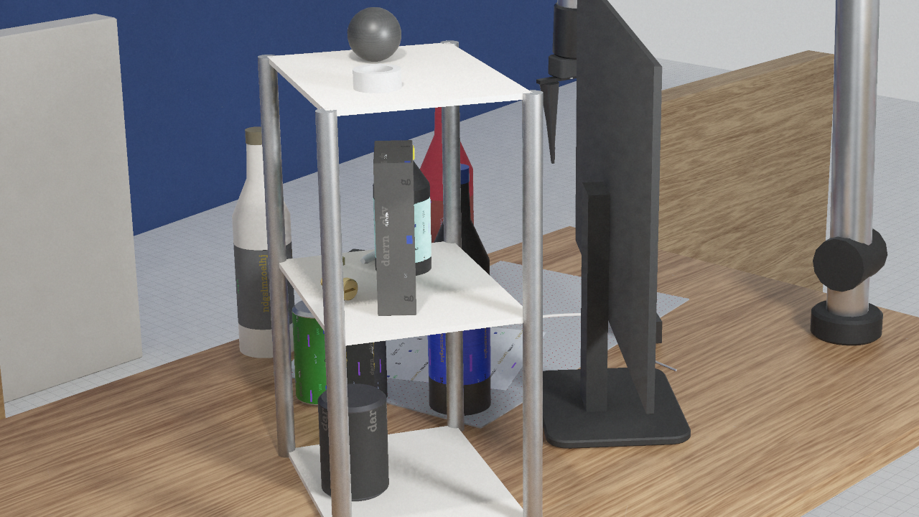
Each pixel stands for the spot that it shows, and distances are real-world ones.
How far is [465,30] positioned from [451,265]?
15.531 feet

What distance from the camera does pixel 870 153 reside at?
87.92 inches

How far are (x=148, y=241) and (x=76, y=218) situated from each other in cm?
114.5

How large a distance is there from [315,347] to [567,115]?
4693 mm

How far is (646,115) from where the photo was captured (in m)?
1.717

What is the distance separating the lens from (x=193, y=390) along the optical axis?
85.63 inches

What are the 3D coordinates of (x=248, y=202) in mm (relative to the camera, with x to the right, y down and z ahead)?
(-272, -73, 2224)

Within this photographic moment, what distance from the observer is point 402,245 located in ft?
5.643

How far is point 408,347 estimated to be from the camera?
2303 mm

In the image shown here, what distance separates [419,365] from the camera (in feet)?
7.354

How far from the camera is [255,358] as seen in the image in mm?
2277

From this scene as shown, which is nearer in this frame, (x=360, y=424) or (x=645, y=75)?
(x=645, y=75)

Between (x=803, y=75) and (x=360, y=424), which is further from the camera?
(x=803, y=75)

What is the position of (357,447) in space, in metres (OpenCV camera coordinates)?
(-0.109, 0.201, 1.836)

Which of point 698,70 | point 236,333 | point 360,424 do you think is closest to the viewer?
point 360,424

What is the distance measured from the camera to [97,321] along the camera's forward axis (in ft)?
13.794

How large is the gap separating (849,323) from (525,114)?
31.29 inches

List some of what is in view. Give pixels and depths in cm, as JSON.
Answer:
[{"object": "can", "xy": [362, 441], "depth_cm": 183.5}, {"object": "bottle", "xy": [255, 257], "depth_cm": 223.4}]
